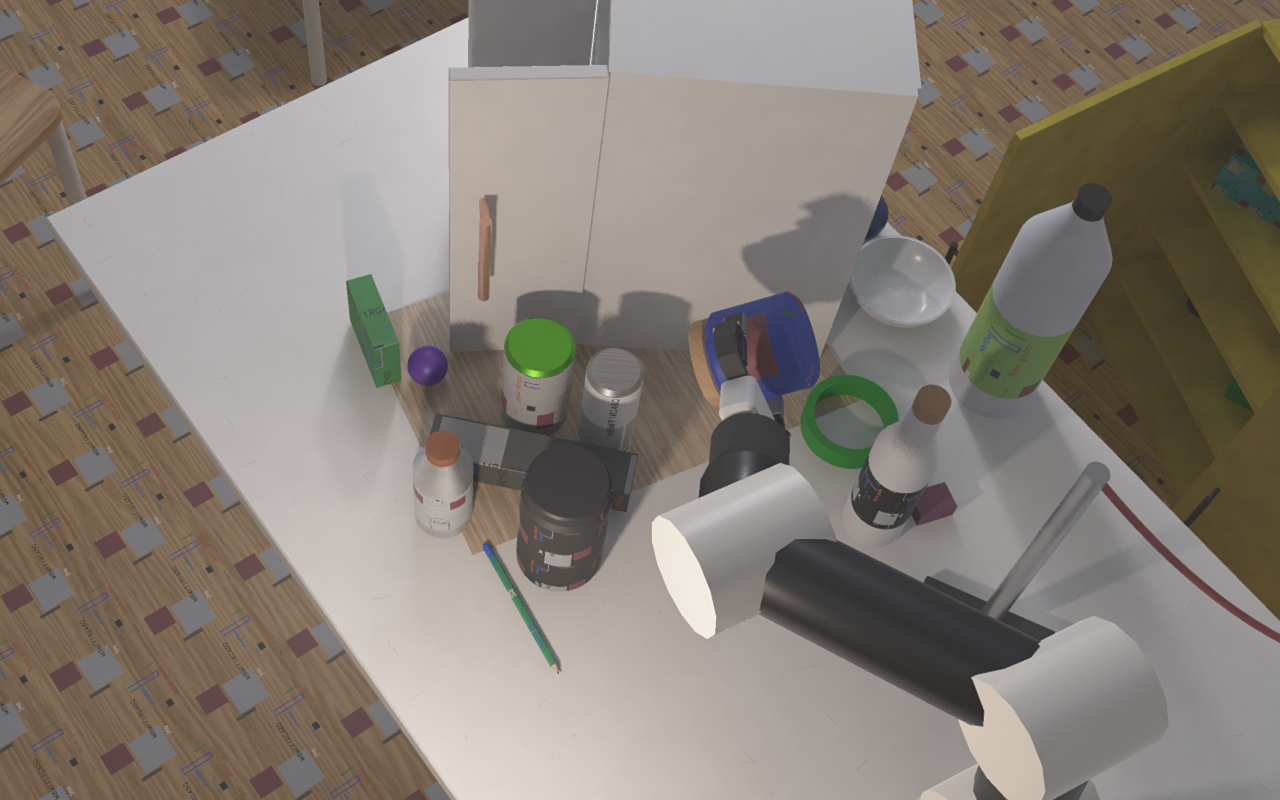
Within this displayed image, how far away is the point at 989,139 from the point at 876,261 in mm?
1453

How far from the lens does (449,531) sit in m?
1.47

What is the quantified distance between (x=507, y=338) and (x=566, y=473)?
16.6 cm

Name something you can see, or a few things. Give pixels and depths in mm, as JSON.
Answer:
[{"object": "ball", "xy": [427, 365], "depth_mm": 1526}, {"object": "can", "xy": [610, 399], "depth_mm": 1425}]

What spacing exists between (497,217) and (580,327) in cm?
21.2

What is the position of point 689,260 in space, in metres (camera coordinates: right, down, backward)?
(0.046, -0.131, -1.473)

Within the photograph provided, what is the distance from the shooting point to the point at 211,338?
156.3cm

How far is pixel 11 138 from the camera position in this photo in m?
2.23

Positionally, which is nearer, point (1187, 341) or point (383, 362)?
point (383, 362)

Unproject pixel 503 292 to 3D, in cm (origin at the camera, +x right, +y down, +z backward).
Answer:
(-13.0, -10.2, -149.6)

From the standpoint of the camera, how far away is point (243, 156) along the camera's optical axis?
1.68 metres

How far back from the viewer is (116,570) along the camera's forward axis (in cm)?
240.2

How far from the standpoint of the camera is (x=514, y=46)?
157.0 cm

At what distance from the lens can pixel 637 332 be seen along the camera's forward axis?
1.58m

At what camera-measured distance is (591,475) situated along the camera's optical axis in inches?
53.40

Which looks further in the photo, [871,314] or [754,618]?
[871,314]

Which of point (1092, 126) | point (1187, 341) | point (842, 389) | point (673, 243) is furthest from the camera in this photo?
point (1187, 341)

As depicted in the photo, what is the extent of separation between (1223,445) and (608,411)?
57.43 inches
